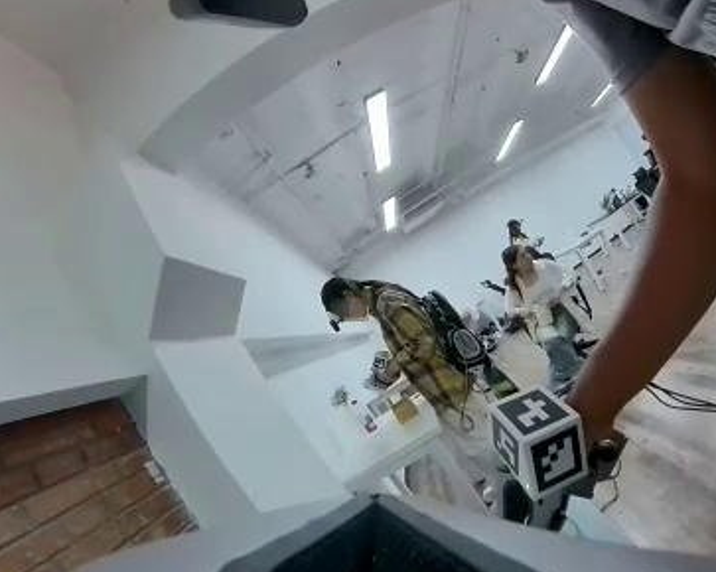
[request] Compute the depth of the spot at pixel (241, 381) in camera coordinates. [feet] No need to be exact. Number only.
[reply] 3
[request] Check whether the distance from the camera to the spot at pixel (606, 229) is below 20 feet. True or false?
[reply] True.
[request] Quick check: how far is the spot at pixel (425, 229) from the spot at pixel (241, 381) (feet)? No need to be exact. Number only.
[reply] 15
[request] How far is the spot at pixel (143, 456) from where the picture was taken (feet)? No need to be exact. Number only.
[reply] 2
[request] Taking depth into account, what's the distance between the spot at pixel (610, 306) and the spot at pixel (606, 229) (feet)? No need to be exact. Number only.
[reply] 7
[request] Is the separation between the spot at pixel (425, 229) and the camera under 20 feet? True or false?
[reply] True.
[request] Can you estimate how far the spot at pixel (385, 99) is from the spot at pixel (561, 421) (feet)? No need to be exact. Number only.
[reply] 9
